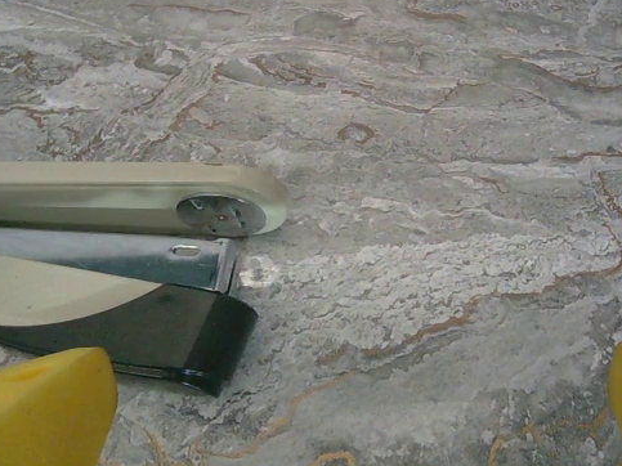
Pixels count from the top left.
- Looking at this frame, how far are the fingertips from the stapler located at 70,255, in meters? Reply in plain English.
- The separation between the fingertips and the stapler located at 70,255 measures 0.101 m.
